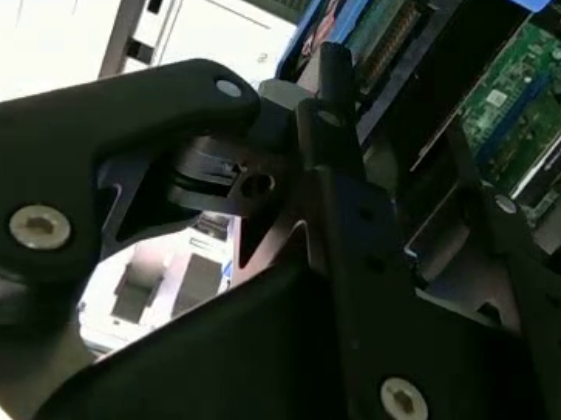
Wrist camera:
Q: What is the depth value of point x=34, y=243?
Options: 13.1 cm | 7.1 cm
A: 7.1 cm
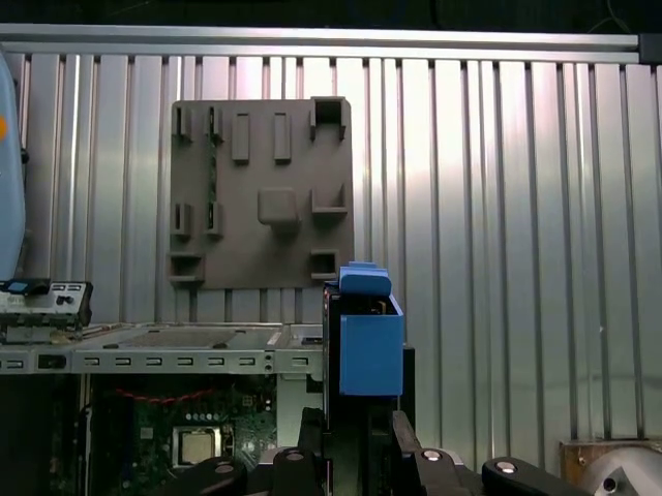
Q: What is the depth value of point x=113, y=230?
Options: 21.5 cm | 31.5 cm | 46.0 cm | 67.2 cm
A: 46.0 cm
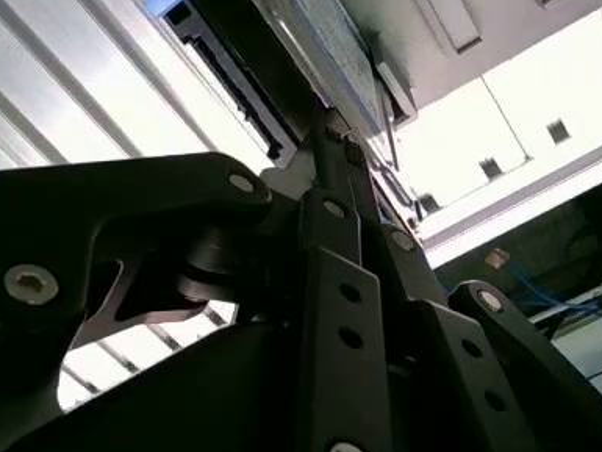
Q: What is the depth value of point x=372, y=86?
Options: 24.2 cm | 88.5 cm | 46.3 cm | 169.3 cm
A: 24.2 cm
